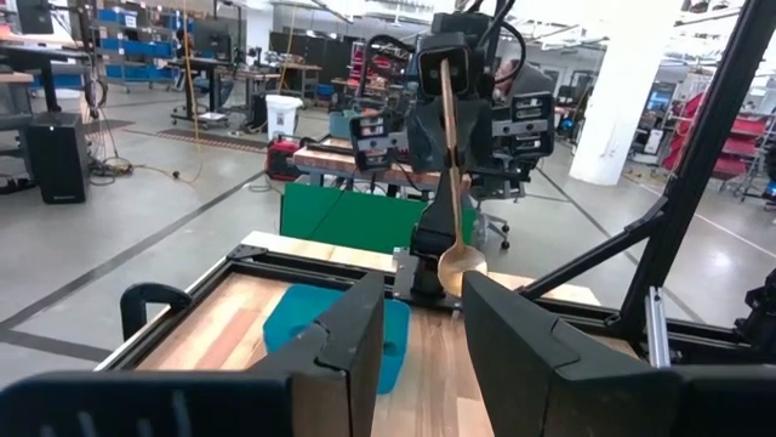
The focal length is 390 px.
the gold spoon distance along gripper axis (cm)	18.1
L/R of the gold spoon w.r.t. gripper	right
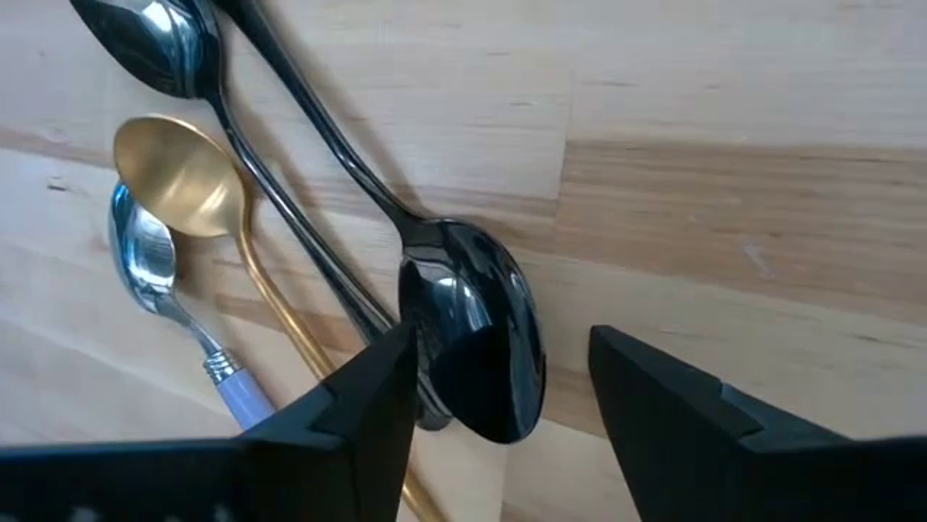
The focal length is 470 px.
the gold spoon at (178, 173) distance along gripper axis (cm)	3.8
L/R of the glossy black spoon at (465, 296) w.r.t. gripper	left
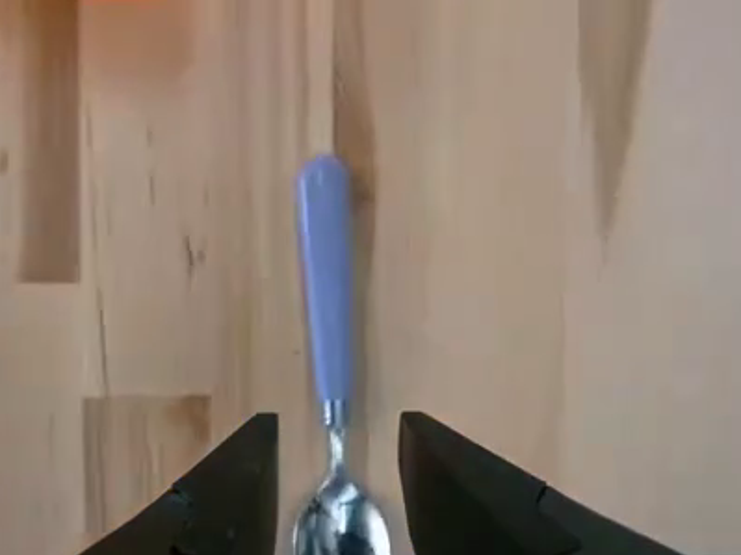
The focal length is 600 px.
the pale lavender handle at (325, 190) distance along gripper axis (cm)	12.3
